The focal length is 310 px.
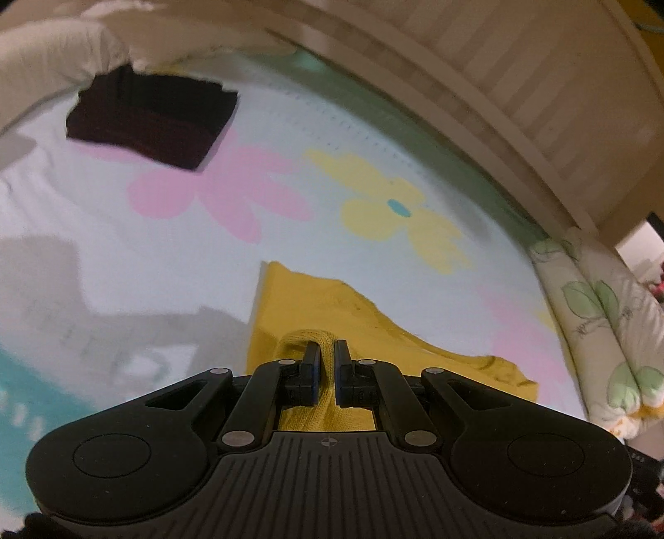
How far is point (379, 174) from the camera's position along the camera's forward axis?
1.781 ft

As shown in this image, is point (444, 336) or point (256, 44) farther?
point (256, 44)

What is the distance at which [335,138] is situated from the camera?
0.55 m

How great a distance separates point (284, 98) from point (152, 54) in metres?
0.28

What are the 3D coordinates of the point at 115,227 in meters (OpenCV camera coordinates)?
(-0.181, -0.045, 0.217)

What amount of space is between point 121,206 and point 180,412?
0.795 ft

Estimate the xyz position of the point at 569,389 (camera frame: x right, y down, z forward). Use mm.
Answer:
(519, 236, 494)

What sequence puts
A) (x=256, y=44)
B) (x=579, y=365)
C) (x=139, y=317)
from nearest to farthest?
1. (x=139, y=317)
2. (x=579, y=365)
3. (x=256, y=44)

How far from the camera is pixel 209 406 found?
75 mm

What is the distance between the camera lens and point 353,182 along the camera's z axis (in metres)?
0.47

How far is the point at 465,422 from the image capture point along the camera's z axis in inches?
2.56

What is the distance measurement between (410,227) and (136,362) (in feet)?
1.40

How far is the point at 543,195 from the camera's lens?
99.6 cm

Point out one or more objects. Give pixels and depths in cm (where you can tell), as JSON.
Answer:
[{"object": "yellow knit garment", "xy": [332, 315], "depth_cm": 28.3}, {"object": "cream bolster", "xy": [53, 45]}, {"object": "white slatted bed rail", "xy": [518, 83], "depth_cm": 76.7}, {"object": "leaf-print pillow", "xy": [602, 315]}, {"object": "flowered bed sheet", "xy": [125, 215], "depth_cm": 22.8}, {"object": "folded dark garment", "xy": [153, 120], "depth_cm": 29.6}]

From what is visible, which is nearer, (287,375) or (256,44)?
(287,375)

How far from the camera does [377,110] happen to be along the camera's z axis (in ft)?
2.65

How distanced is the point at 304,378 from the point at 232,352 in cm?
13.4

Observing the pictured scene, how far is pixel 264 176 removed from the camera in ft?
1.19
